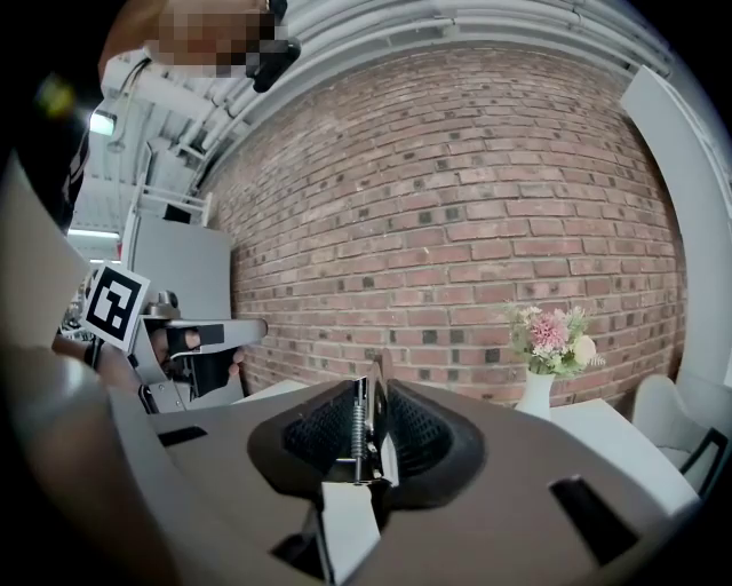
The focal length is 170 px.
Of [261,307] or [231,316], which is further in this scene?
[231,316]

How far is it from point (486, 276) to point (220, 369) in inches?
23.52

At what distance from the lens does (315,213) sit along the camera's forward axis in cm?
66.2

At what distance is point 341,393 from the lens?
3.61 inches

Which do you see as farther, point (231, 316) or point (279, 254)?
point (231, 316)

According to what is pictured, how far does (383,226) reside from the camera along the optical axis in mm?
548

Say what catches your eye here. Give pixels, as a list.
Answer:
- small spring [359, 429]

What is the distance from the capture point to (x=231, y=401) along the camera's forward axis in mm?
753

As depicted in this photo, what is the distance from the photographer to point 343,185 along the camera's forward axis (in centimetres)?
60.9

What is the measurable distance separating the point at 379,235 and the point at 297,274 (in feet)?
1.243

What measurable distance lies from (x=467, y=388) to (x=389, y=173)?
75.5 centimetres

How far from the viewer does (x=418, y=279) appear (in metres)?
0.508

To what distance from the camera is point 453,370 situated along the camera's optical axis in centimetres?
46.7

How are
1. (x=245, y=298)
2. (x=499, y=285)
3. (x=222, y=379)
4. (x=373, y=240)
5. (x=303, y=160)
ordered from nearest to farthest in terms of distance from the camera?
(x=222, y=379) < (x=499, y=285) < (x=373, y=240) < (x=303, y=160) < (x=245, y=298)

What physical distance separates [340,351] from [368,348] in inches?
4.70

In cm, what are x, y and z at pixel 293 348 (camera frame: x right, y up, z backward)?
(-33.9, -24.1, -71.8)

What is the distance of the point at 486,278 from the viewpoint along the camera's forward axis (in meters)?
0.433

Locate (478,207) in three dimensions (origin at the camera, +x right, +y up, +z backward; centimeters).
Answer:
(32.5, 25.9, -43.4)
